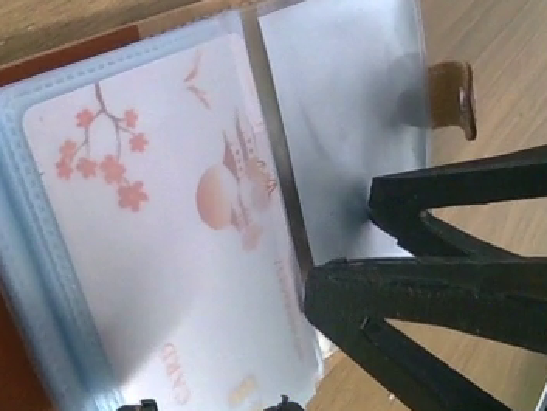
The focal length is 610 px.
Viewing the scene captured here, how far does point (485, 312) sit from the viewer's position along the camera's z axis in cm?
11.4

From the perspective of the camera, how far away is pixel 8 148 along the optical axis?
0.282ft

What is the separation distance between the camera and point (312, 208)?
158 millimetres

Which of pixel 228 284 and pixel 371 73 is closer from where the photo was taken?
pixel 228 284

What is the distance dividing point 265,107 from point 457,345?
15.3cm

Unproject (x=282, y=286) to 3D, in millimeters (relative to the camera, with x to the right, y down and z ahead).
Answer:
(2, 19, 143)

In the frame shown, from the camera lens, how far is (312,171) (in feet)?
0.51

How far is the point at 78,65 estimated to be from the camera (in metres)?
0.10

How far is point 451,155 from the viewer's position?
0.23 metres

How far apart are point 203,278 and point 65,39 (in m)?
0.05

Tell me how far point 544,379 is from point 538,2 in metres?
0.19

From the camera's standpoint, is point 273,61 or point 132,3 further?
point 273,61

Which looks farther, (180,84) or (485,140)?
(485,140)

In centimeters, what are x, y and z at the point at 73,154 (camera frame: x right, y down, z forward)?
(-3.2, -0.8, 9.5)

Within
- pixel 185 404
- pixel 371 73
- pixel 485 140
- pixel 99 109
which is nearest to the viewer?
pixel 99 109

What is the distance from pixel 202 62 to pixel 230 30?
0.036 feet

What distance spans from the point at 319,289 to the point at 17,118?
7.8 cm

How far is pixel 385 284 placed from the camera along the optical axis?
0.13 metres

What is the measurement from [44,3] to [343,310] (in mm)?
87

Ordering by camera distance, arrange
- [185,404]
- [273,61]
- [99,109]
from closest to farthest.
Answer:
1. [99,109]
2. [185,404]
3. [273,61]

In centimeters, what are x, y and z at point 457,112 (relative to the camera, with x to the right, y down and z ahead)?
(5.6, -2.8, 19.5)

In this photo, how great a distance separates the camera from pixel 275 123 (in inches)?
5.62

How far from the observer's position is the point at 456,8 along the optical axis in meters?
0.23
